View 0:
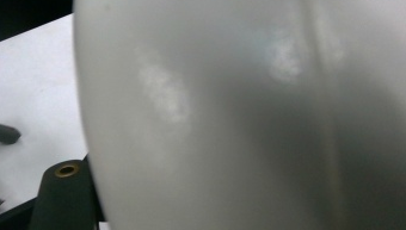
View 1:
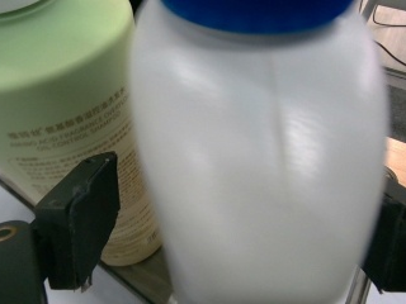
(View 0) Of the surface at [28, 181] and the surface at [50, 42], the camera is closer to the surface at [28, 181].
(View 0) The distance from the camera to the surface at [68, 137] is 32.3 centimeters.
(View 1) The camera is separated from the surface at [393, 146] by 31.9 centimeters.
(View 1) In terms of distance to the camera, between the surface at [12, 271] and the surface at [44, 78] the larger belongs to the surface at [44, 78].
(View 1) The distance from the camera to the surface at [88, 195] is 7.1 centimeters.
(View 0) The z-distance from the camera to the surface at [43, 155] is 30.6 centimeters.
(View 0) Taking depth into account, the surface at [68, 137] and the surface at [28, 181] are 6.6 centimeters apart.
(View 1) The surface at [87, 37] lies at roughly 8.8 centimeters from the camera.
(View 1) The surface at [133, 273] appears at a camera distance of 21.6 centimeters.
